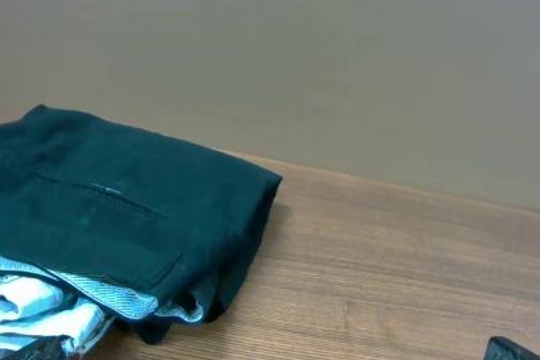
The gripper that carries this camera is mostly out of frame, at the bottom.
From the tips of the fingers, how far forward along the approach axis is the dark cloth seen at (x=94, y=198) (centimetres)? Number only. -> 22.7
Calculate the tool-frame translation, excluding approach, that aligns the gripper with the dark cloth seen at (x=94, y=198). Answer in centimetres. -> left 14.1, down 6.7
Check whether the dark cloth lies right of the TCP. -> no
